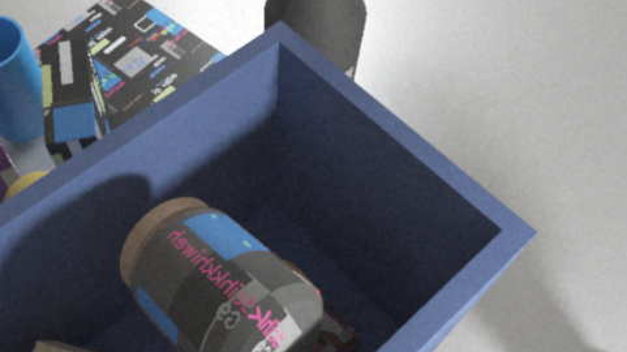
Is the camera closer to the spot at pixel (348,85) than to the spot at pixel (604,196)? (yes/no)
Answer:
yes
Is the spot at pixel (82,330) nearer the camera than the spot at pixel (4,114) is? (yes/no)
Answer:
yes
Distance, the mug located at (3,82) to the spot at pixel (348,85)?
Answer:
around 322 mm
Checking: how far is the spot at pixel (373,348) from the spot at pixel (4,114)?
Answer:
around 387 mm
